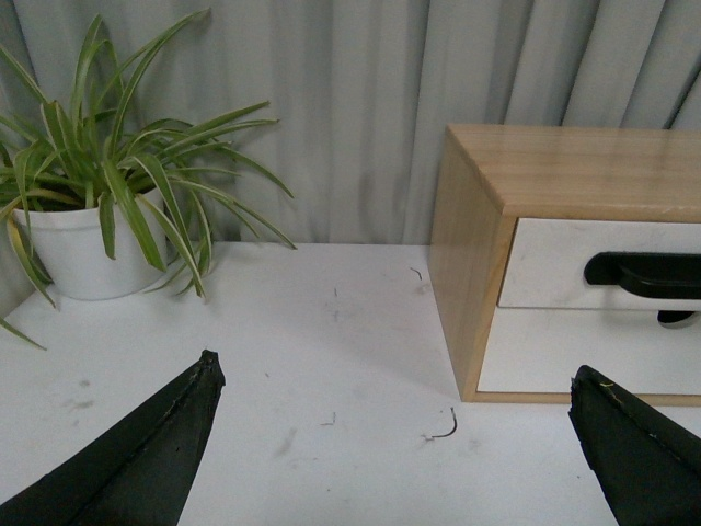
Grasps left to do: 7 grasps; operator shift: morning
Which one is more in the foreground, the drawer located at (548, 263) or the potted spider plant located at (100, 207)?

drawer

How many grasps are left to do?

There are 7 grasps left to do.

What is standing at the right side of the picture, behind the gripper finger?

It is a small wooden cabinet with white fronts and black handles.

Let me know the depth of the spot at (252, 443). [millimetres] Roughly is fine. Just the number.

382

distance from camera to the spot at (273, 244) in millimetres? Roughly is fine. Just the number.

701

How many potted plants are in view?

Just one.

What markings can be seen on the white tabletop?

It has scattered dark scuffs, smudges and small thin marks.

